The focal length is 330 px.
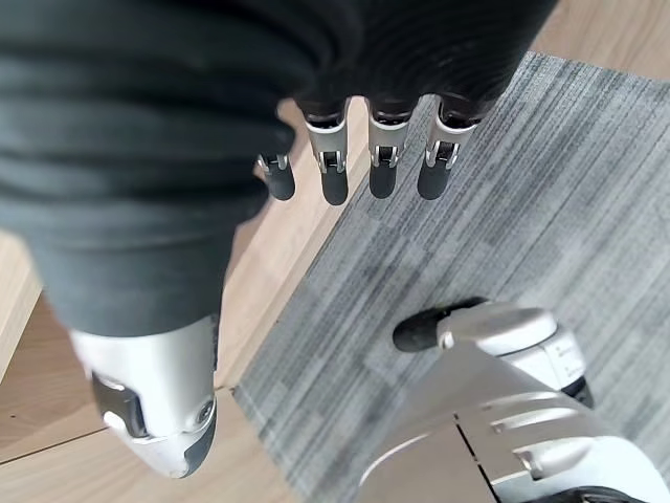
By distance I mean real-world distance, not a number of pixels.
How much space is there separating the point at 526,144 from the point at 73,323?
705 mm

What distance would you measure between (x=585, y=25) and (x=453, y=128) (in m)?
0.534

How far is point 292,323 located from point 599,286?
1.809ft

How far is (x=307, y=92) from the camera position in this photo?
0.201 feet

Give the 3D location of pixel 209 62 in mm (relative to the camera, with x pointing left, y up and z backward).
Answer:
(14, 25, -41)

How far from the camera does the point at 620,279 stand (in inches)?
20.32

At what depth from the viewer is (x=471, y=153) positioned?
61.5 centimetres

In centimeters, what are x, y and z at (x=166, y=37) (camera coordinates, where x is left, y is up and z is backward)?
(1.7, 2.6, -3.7)

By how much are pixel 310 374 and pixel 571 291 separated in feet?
1.625

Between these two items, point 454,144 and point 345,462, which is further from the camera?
point 345,462

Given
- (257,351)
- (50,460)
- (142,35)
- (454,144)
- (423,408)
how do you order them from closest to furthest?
(142,35) → (454,144) → (423,408) → (50,460) → (257,351)

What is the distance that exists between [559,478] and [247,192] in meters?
0.184

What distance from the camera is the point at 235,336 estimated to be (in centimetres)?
69.5

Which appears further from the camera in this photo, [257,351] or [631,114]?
[257,351]

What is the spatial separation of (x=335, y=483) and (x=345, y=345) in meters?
0.272

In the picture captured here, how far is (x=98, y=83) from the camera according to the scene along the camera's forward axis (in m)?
0.037

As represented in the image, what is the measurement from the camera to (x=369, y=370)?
65.1 centimetres

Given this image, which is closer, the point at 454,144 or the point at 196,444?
the point at 196,444

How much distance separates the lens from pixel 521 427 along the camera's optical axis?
0.168 meters

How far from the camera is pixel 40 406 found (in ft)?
1.290

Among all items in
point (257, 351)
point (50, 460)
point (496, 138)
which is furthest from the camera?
point (257, 351)

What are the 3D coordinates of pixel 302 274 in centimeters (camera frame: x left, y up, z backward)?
(3.6, -1.6, -70.3)

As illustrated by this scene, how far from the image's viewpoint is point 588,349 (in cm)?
52.4
